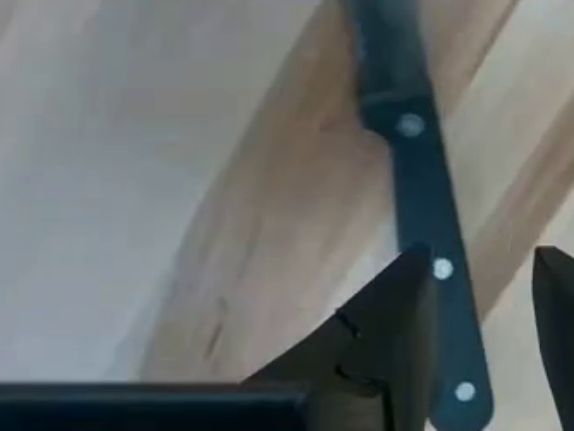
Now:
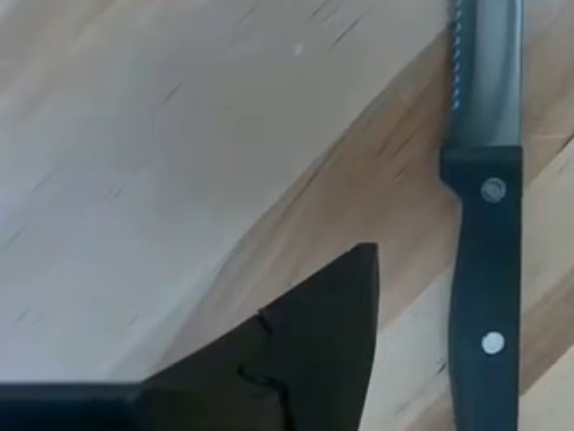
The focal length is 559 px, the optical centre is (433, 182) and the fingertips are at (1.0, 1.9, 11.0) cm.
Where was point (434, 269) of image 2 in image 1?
[377, 209]
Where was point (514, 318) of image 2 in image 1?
[458, 244]
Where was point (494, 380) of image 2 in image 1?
[451, 304]
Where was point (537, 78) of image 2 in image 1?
[435, 10]
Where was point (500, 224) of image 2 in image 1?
[428, 157]
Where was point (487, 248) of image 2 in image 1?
[420, 182]
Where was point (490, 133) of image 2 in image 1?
[400, 73]
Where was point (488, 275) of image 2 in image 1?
[424, 206]
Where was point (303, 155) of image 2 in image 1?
[228, 128]
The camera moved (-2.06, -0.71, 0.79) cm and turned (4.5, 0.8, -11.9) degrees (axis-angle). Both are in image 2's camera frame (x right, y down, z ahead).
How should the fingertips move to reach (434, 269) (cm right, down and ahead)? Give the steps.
Match in image 1: (377, 209)
Lens distortion: small
With the camera's turn undone = (377, 209) rotated by (-4.5, -0.8, 11.9) degrees = (360, 240)
Shift in x = 360 - 434 = -74 px
Pixels from centre = 360 - 433 = -73 px
Depth = (focal length × move right - pixels from centre × move ahead) / shift = (559 × (-2.06) - (-73) × 0.79) / (-74) = (-1151.54 - (-57.67)) / (-74) = -1093.87 / (-74) = 14.8 cm
Right of the camera = (x - centre x) × depth / focal length = (434 - 433) × 14.8 / 559 = 0.0 cm
Down from the camera = (y - centre y) × depth / focal length = (269 - 182) × 14.8 / 559 = 2.3 cm
From the fingertips = (right, down, depth) - fingertips = (0.0, 2.3, 14.8) - (1.0, 1.9, 11.0) = (-1.0, 0.4, 3.8) cm
Would closing now pinch that exact spot? no
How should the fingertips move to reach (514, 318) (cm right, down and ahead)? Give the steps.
Match in image 1: (458, 244)
Lens distortion: small
With the camera's turn undone = (458, 244) rotated by (-4.5, -0.8, 11.9) degrees = (432, 292)
Shift in x = 432 - 514 = -82 px
Pixels from centre = 432 - 433 = -1 px
Depth = (focal length × move right - pixels from centre × move ahead) / shift = (559 × (-2.06) - (-1) × 0.79) / (-82) = (-1151.54 - (-0.79)) / (-82) = -1150.75 / (-82) = 14.0 cm
Right of the camera = (x - centre x) × depth / focal length = (514 - 433) × 14.0 / 559 = 2.0 cm
Down from the camera = (y - centre y) × depth / focal length = (318 - 182) × 14.0 / 559 = 3.4 cm
From the fingertips = (right, down, depth) - fingertips = (2.0, 3.4, 14.0) - (1.0, 1.9, 11.0) = (1.0, 1.5, 3.0) cm
Would closing now pinch that exact spot? no
